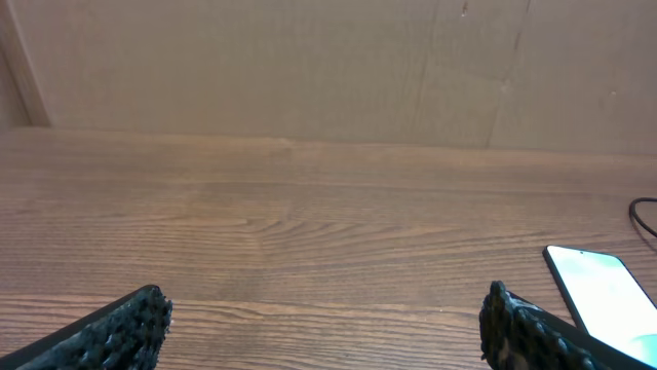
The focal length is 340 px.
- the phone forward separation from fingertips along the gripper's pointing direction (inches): 6.1
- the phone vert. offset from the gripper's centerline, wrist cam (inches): 6.3 down
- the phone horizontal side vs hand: right
